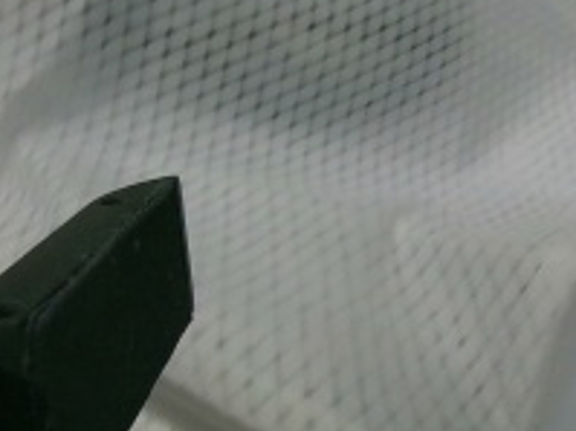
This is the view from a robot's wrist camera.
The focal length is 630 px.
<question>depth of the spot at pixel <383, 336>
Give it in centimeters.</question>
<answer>Depth: 18.0cm.</answer>
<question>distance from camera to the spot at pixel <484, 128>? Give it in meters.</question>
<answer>Approximately 0.233m.</answer>
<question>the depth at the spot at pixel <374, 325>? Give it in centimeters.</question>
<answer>That's 18.2cm.</answer>
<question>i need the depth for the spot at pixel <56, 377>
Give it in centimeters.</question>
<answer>Estimated at 7.2cm.</answer>
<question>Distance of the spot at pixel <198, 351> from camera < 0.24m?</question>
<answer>Yes</answer>
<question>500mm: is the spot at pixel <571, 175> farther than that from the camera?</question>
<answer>No</answer>
